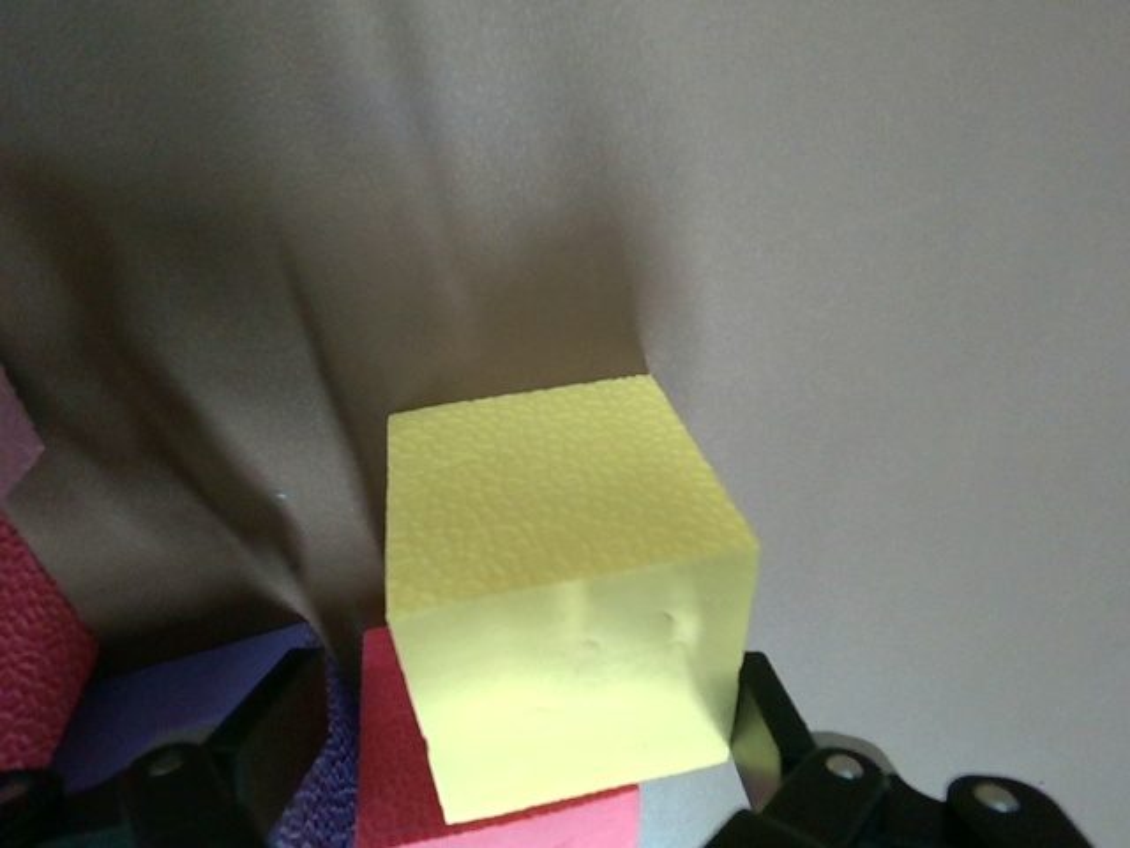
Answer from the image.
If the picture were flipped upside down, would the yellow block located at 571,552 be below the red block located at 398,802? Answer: yes
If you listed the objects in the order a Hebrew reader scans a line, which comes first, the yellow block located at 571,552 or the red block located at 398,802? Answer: the yellow block
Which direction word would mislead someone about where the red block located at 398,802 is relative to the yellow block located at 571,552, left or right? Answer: right
